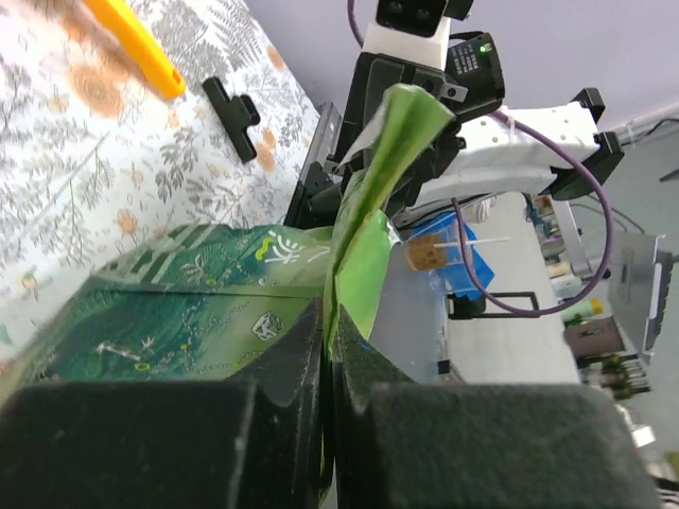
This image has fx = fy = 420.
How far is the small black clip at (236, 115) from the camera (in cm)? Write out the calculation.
Physical size ≈ 4.3 cm
Edges: (222, 123), (254, 106)
Size in the image = √((254 − 222)² + (123 − 106)²) = 36 px
Distance from the camera = focal length × physical size ÷ size in the image = 420 × 4.3 ÷ 36 = 50.2 cm
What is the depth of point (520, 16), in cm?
63.5
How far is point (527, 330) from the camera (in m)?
2.520
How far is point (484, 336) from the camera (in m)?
2.572
